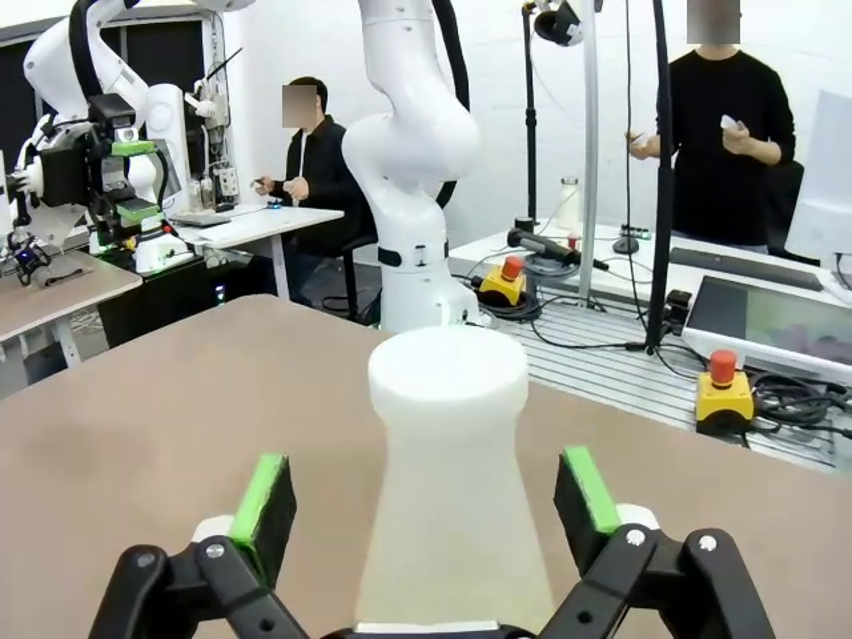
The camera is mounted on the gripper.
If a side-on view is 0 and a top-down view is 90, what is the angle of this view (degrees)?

23°

